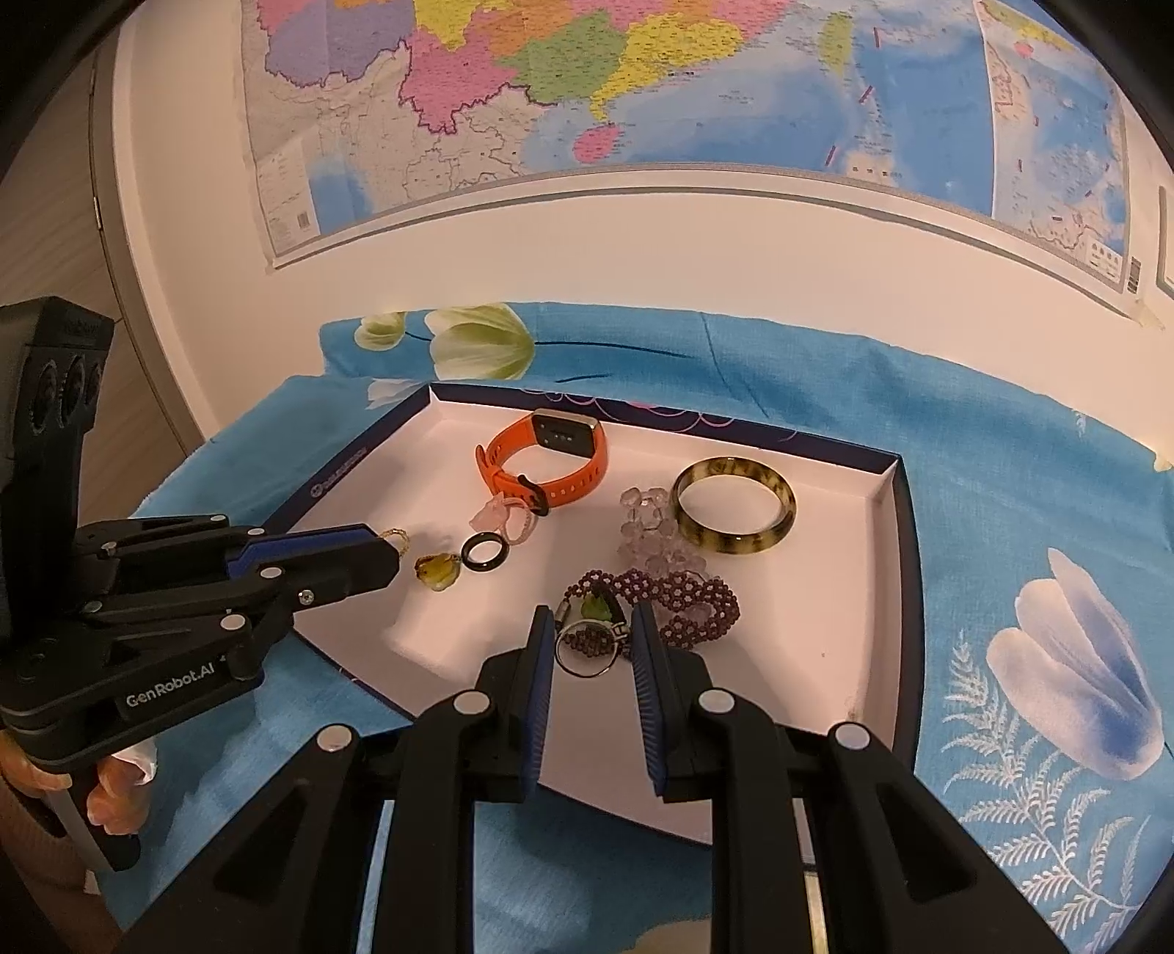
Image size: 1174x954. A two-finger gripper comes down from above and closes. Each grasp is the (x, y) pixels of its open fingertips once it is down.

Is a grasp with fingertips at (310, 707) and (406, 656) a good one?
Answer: Yes

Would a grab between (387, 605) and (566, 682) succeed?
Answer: No

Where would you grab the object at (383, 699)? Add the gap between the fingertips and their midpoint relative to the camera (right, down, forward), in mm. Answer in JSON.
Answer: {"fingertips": [[343, 710], [378, 662]], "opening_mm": 26, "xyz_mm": [-91, 71, 152]}

